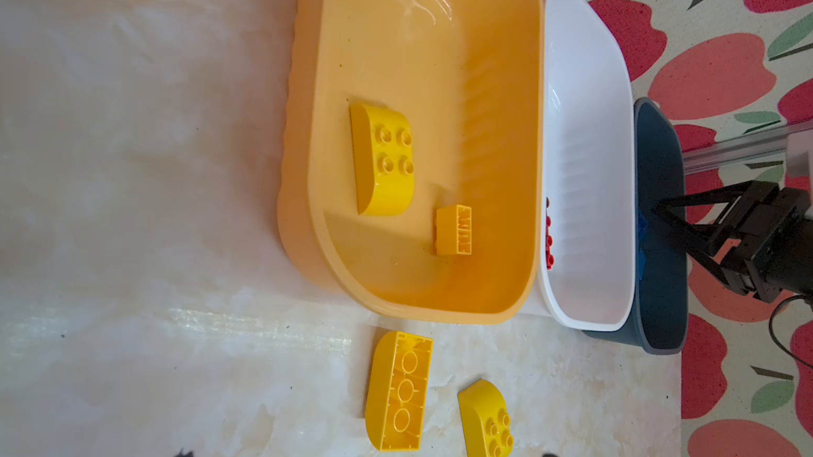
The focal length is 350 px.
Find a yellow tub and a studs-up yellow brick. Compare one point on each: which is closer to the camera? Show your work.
Yellow tub: pixel (419, 38), depth ≈ 25.8 cm
Studs-up yellow brick: pixel (381, 130), depth ≈ 20.5 cm
Compare the depths: 20.5 < 25.8
Closer to the camera: studs-up yellow brick
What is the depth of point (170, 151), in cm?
16.4
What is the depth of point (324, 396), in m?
0.205
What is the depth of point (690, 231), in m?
0.340
